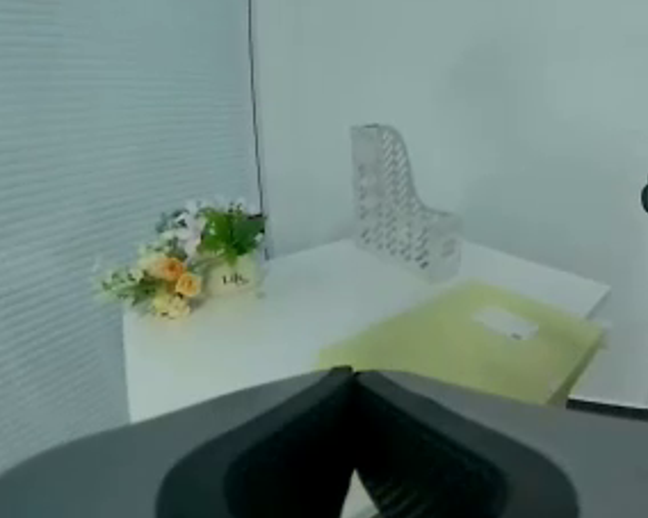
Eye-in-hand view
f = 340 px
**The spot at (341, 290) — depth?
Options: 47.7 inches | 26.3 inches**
26.3 inches

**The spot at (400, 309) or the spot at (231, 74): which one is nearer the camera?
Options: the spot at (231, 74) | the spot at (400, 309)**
the spot at (400, 309)

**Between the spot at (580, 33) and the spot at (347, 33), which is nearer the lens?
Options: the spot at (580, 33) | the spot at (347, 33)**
the spot at (580, 33)

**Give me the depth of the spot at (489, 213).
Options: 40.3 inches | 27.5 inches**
40.3 inches

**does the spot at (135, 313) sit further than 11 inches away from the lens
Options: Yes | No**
Yes

